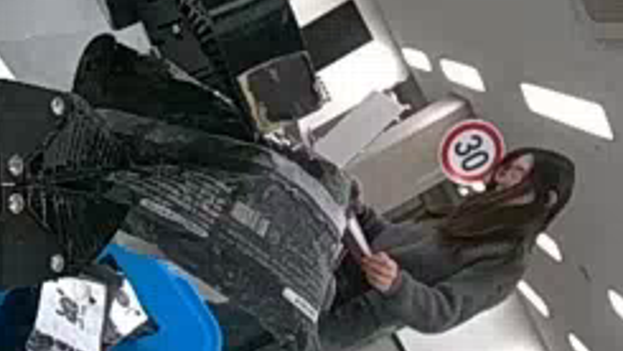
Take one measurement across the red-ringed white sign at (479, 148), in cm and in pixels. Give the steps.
Physical span: about 44.4 cm
Endpoints: (440, 162), (503, 141)
Span in pixels = sqrt((503 - 440)^2 + (162 - 141)^2) = 66 px
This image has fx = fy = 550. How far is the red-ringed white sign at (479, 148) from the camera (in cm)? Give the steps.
Distance = focal length * physical span / span in pixels = 550 * 44.4 / 66 = 370.0 cm
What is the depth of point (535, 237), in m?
1.59
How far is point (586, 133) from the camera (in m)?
4.19
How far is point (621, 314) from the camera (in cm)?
517.7
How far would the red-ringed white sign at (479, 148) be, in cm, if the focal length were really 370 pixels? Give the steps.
Distance = focal length * physical span / span in pixels = 370 * 44.4 / 66 = 248.9 cm
